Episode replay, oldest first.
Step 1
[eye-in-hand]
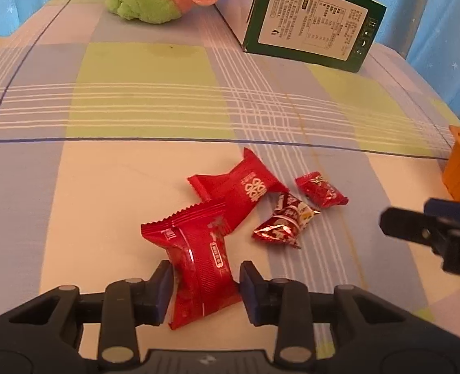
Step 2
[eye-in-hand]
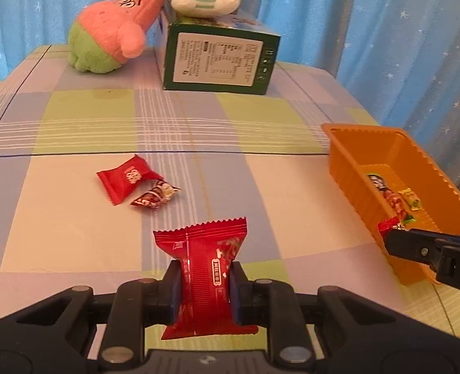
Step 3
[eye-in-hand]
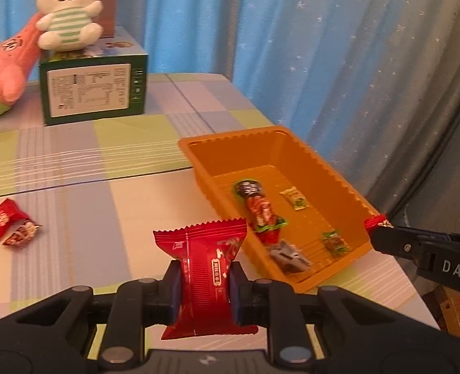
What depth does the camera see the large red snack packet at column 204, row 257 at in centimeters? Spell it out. Fourteen centimetres.
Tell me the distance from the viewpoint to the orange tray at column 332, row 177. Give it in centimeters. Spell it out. Forty-five centimetres.
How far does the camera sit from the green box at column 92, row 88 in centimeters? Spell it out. Forty-nine centimetres.
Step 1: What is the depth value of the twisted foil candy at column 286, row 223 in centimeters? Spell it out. Twenty centimetres.
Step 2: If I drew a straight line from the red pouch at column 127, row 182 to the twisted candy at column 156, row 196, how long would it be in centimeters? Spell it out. Four centimetres.
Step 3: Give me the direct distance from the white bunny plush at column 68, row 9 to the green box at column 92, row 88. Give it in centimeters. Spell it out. Sixteen centimetres.
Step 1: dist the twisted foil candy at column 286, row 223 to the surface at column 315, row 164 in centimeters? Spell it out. Nine centimetres.
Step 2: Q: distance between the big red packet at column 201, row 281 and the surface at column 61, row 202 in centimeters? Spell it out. Twenty-four centimetres.
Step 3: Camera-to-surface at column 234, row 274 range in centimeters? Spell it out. Thirteen centimetres.
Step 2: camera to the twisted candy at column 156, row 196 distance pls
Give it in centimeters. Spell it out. Thirty-two centimetres.
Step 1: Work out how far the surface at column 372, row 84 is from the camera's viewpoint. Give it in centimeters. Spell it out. Forty-three centimetres.
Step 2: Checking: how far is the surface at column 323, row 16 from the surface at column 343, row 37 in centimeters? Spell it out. Eight centimetres.
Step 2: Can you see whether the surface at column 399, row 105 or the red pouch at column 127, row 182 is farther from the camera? The surface at column 399, row 105.
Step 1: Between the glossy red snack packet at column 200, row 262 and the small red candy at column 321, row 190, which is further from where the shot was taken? The small red candy.
